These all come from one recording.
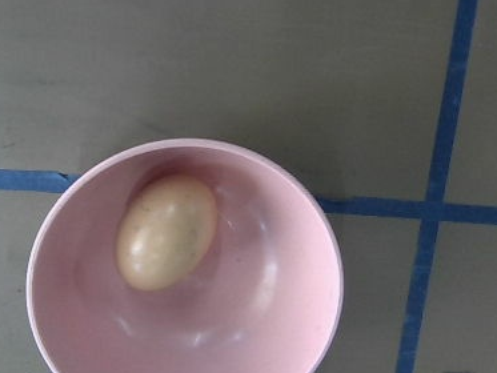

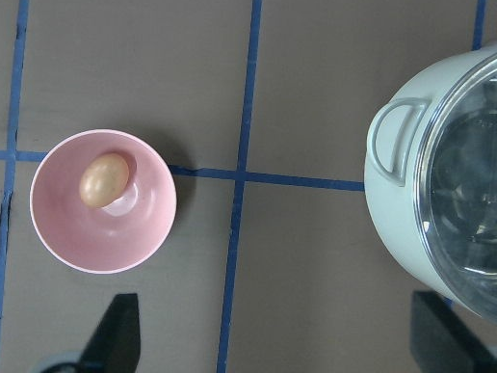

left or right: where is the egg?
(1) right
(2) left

(2) left

